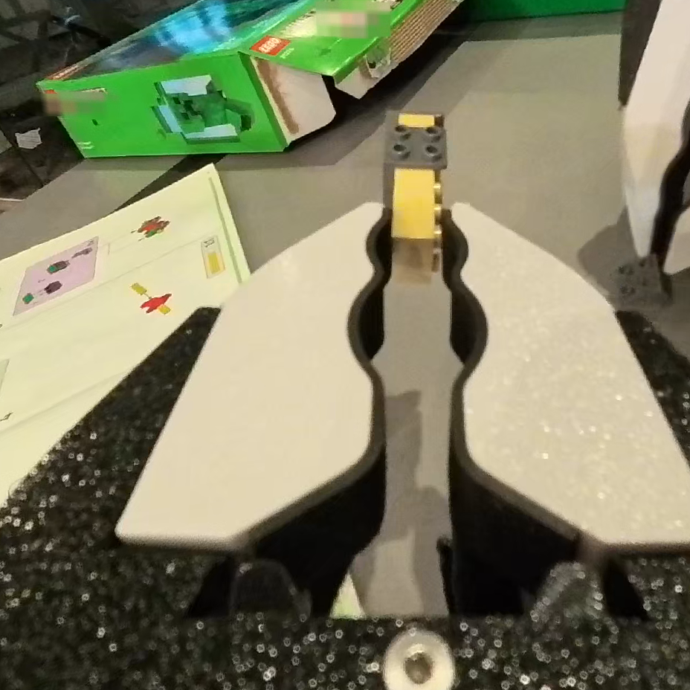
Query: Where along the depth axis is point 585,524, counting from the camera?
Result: About 0.066 metres.
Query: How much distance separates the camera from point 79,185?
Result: About 0.531 metres.
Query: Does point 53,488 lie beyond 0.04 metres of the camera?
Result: Yes.
